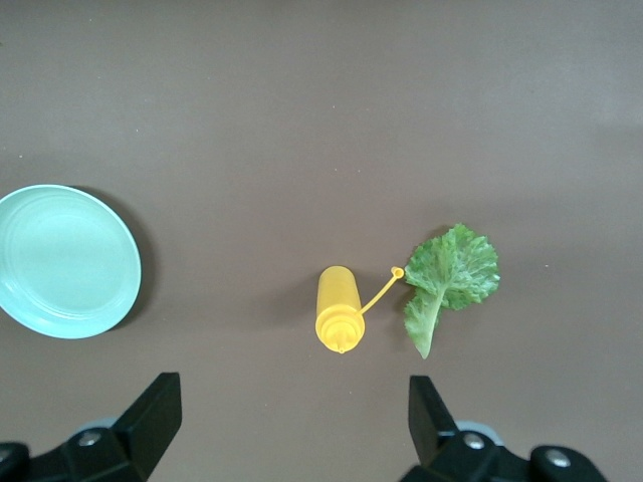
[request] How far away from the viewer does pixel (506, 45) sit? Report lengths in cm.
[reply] 44.8
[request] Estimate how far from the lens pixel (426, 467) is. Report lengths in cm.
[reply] 8.9
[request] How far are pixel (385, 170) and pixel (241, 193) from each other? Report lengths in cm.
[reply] 18.0
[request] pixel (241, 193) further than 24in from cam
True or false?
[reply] False
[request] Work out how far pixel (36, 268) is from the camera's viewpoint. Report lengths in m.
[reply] 0.498
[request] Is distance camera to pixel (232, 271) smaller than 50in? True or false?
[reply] True
